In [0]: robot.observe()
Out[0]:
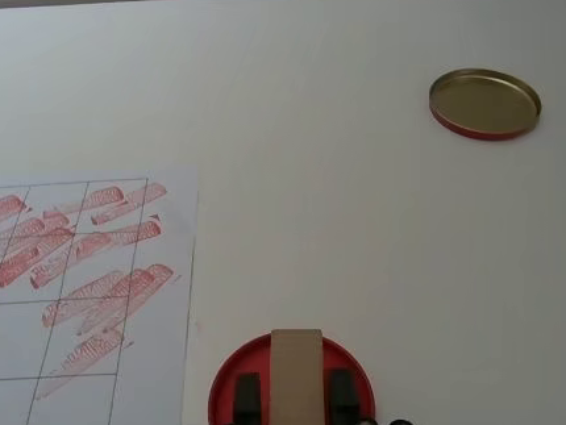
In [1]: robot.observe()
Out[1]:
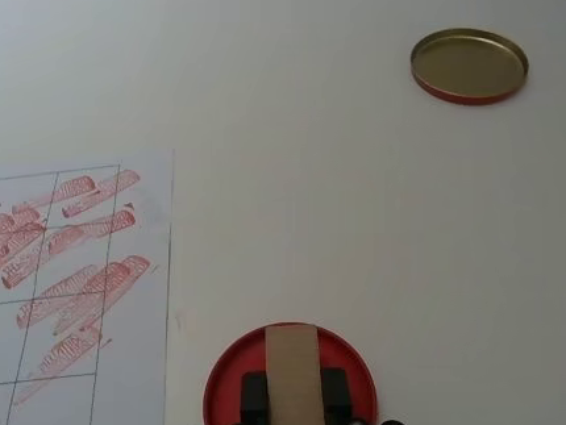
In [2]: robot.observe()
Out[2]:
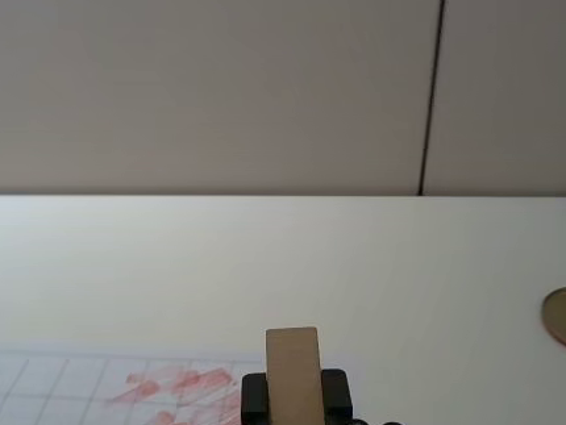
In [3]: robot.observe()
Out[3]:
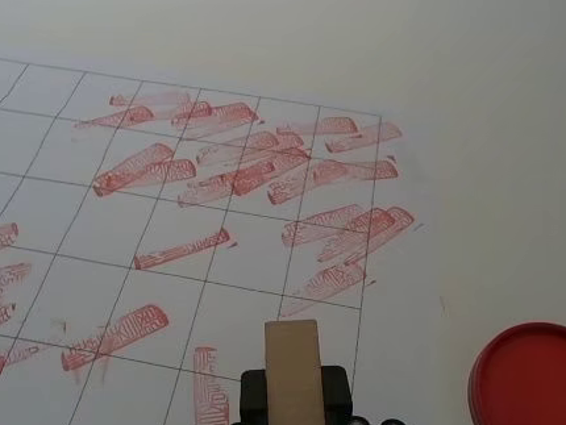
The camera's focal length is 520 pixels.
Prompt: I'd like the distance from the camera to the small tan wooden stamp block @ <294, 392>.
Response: 16.0 centimeters

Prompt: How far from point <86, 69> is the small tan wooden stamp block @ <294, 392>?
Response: 21.5 centimeters

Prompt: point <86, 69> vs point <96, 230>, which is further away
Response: point <86, 69>

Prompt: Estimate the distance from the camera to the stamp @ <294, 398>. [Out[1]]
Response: 16.0 centimeters

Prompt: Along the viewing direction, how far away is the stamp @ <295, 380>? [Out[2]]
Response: 16.3 centimeters

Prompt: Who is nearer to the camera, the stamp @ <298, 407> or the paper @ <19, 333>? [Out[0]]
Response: the stamp

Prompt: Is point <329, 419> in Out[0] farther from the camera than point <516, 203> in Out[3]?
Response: no

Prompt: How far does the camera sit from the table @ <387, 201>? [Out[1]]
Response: 25.3 centimeters

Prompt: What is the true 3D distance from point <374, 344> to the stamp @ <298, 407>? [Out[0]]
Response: 7.1 centimeters

